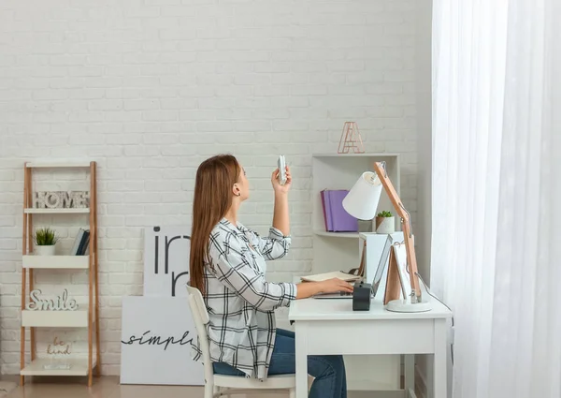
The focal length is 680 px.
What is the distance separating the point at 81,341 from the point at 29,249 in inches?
27.1

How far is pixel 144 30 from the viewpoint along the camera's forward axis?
4.34 meters

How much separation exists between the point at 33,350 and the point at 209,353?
217 cm

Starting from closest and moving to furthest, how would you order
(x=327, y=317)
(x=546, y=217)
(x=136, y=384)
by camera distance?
(x=546, y=217), (x=327, y=317), (x=136, y=384)

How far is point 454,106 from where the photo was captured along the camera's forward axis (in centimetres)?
288

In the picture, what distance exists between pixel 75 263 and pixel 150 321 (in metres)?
0.59

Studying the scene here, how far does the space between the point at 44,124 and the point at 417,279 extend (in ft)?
9.35

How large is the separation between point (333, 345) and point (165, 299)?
197cm

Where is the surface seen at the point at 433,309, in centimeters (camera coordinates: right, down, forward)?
(58, 42, 258)

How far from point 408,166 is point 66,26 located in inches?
92.6

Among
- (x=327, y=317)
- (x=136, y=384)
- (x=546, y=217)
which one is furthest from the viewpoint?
(x=136, y=384)

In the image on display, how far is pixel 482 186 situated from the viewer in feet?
7.94

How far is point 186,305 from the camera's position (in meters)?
4.25

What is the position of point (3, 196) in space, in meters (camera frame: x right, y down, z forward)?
(-1.81, -0.02, 4.45)

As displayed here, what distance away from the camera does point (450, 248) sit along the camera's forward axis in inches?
115

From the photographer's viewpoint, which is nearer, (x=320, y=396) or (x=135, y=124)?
(x=320, y=396)

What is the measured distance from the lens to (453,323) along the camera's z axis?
297cm

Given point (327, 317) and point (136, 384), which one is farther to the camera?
point (136, 384)

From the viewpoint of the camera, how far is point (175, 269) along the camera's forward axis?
4.34 m

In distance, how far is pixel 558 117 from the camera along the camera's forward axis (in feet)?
5.63

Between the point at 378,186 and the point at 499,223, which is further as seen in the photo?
the point at 378,186

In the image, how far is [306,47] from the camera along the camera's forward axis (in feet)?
14.0

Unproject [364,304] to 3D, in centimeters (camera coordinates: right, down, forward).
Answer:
(31, 40, 256)
